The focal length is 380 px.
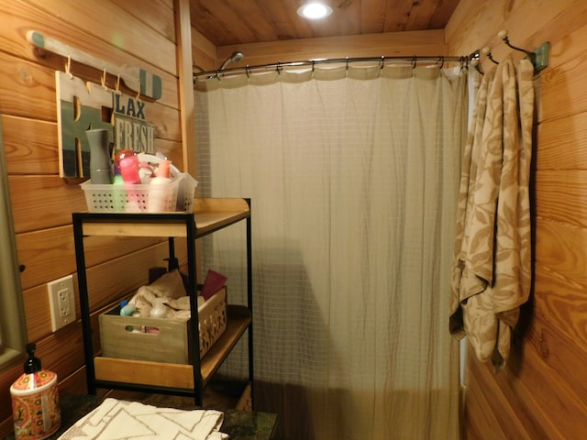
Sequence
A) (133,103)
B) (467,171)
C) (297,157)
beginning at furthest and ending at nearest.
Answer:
(297,157)
(467,171)
(133,103)

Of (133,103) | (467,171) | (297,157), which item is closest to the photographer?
(133,103)

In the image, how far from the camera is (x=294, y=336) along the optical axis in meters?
1.88

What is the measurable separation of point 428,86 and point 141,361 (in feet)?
4.93

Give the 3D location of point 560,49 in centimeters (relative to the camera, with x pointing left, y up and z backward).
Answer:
(-74, 47, -104)

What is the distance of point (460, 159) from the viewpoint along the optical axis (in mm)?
1640

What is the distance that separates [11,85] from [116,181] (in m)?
0.29

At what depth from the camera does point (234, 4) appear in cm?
187

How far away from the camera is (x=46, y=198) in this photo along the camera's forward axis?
3.06ft

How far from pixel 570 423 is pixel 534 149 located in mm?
793

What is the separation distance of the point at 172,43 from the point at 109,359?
117 cm

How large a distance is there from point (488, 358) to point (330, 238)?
0.79m

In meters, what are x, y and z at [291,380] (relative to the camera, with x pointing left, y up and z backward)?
(0.01, -0.81, -1.91)

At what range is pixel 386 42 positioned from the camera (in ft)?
7.50

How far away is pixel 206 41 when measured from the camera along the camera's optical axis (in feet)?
7.54

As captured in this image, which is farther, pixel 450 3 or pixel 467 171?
pixel 450 3

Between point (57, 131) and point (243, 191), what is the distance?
0.92 metres

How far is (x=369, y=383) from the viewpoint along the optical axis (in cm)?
184

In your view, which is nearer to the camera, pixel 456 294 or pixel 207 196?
pixel 456 294

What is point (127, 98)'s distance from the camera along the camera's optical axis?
1.20 m

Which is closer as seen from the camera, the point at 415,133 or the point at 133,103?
the point at 133,103

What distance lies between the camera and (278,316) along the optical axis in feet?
6.13

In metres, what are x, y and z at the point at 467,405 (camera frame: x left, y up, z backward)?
(-0.84, -0.90, -1.84)
